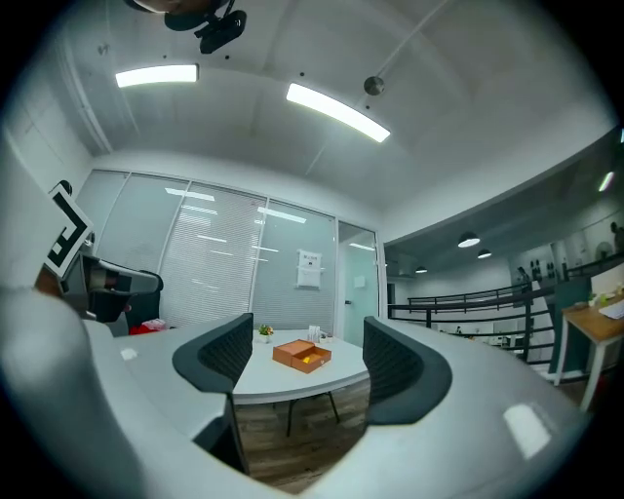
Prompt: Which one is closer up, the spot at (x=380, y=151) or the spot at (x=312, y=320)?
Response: It's the spot at (x=312, y=320).

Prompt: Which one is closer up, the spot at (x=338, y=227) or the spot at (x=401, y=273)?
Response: It's the spot at (x=338, y=227).

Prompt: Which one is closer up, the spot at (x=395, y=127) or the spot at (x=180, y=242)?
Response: It's the spot at (x=180, y=242).

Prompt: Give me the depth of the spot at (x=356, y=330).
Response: Depth: 2.48 m.

